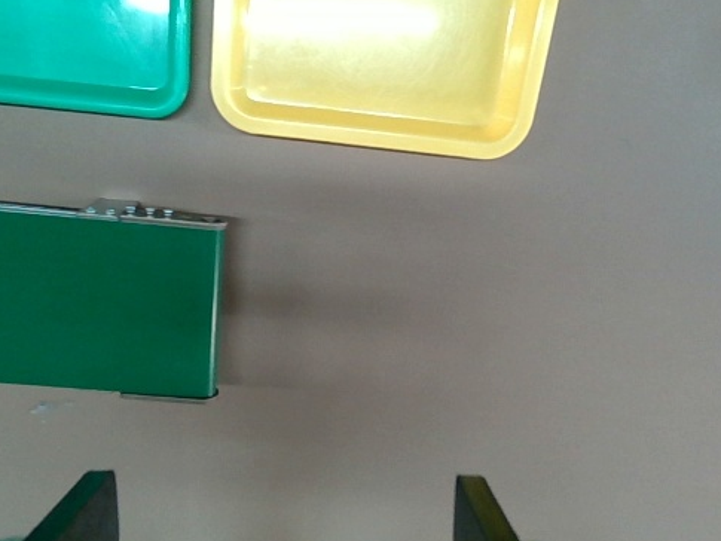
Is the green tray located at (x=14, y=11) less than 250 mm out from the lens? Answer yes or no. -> no
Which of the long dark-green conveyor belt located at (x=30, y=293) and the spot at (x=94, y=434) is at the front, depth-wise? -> the long dark-green conveyor belt located at (x=30, y=293)
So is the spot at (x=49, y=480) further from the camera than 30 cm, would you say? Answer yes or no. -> yes
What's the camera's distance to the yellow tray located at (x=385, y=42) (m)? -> approx. 0.480 m
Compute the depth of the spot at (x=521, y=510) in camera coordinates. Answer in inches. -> approx. 25.3 in
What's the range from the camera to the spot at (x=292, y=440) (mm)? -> approx. 588 mm
